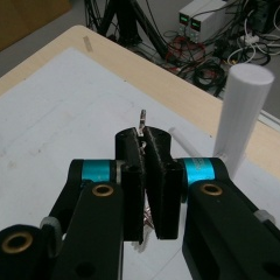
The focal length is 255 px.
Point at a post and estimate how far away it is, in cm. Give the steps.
Location: (243, 107)
Edges: (221, 112), (254, 125)
Apparent size = sqrt((254 - 221)^2 + (125 - 112)^2) = 35 px
True size: about 1.9 cm
Distance from the camera = focal length * true size / apparent size = 255 * 1.9 / 35 = 13.8 cm
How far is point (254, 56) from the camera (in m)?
1.30
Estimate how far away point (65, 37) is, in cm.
66.7
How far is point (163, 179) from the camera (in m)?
0.08
